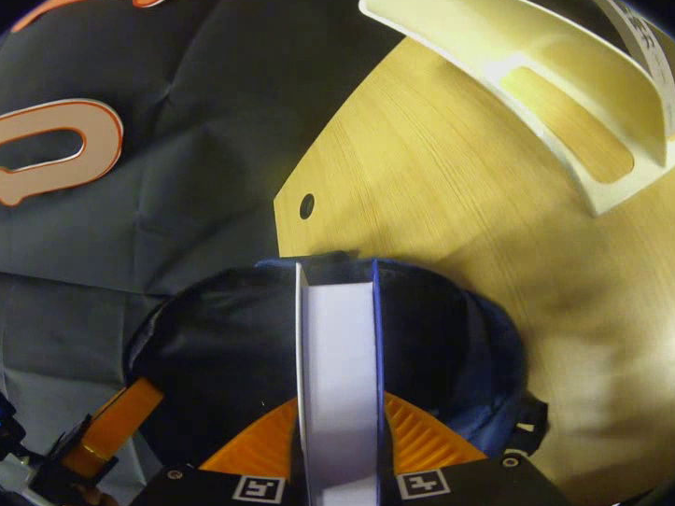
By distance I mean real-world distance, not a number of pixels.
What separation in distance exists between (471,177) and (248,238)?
538 millimetres

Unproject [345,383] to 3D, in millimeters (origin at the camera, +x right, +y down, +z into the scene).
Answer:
(4, 62, 114)

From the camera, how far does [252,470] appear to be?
2.81 inches

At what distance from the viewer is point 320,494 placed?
0.088 meters

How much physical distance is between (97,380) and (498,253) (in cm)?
100.3

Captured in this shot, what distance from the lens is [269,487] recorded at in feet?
0.191

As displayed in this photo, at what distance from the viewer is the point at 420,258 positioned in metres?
0.346

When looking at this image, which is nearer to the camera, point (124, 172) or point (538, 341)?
point (538, 341)

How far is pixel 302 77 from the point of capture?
43.0 centimetres

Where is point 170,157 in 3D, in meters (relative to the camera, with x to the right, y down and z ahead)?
(-0.306, -0.206, 0.466)

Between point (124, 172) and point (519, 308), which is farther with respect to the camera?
point (124, 172)

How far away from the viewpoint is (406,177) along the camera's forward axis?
1.251 feet

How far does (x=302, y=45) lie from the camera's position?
14.13 inches

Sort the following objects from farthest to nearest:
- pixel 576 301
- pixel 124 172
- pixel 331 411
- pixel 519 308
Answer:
pixel 124 172, pixel 519 308, pixel 576 301, pixel 331 411

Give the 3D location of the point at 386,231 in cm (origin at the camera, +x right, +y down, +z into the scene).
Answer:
(6.7, -3.2, 39.9)

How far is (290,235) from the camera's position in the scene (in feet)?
2.085

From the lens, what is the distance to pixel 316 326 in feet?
0.412

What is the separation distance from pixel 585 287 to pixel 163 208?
2.275 ft

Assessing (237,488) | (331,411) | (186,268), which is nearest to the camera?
(237,488)

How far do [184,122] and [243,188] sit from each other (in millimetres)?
226

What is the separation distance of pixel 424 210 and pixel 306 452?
1.049 ft

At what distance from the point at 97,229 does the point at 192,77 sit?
41.1cm

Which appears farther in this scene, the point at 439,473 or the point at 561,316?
the point at 561,316
